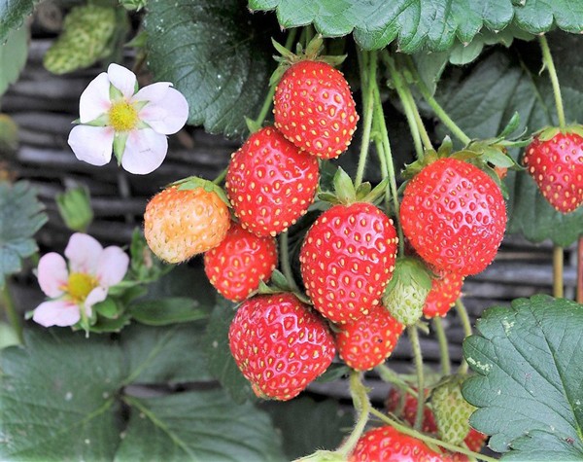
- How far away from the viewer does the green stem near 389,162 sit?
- 12.8 in.
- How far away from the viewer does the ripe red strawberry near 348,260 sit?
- 12.3 in.
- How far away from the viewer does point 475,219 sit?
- 12.4 in.
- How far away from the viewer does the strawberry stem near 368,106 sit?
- 13.0 in.
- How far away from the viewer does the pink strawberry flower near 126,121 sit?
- 13.0 in.
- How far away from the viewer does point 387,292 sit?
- 12.5 in.
